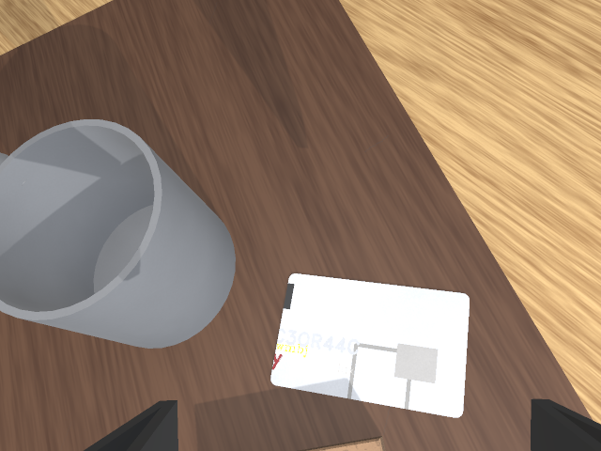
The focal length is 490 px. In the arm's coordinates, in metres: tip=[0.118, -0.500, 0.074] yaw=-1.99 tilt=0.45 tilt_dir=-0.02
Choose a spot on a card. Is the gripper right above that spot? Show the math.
Card: at (374, 343)
Where the gripper would land: (379, 419)
Error right in the image ≈ -0.001 m
Error up in the image ≈ 0.032 m
Image right, in the arm's axes = (cos(yaw), sin(yaw)) = (cos(-1.99), sin(-1.99)) = (-0.407, -0.913)
Image up, in the arm's axes = (-sin(yaw), cos(yaw)) = (0.913, -0.407)
Move = error right * image right + error up * image up = -0.001 * (-0.407, -0.913) + 0.032 * (0.913, -0.407) = (0.030, -0.012) m
Goal = tip + move = (0.118, -0.500) + (0.030, -0.012) = (0.148, -0.512) m
Length of the move = sqrt(0.030^2 + (-0.012)^2) = 0.032 m
Lined up (within 0.02 m)? 0.032 >= 0.02, so no
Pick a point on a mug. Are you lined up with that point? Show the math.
Mug: at (94, 231)
Where the gripper would land: (379, 419)
Error right in the image ≈ -0.144 m
Error up in the image ≈ 0.094 m
Image right, in the arm's axes = (cos(yaw), sin(yaw)) = (cos(-1.99), sin(-1.99)) = (-0.407, -0.913)
Image up, in the arm's axes = (-sin(yaw), cos(yaw)) = (0.913, -0.407)
Move = error right * image right + error up * image up = -0.144 * (-0.407, -0.913) + 0.094 * (0.913, -0.407) = (0.144, 0.093) m
Goal = tip + move = (0.118, -0.500) + (0.144, 0.093) = (0.262, -0.407) m
Length of the move = sqrt(0.144^2 + 0.093^2) = 0.171 m
Lined up (within 0.02 m)? 0.171 >= 0.02, so no
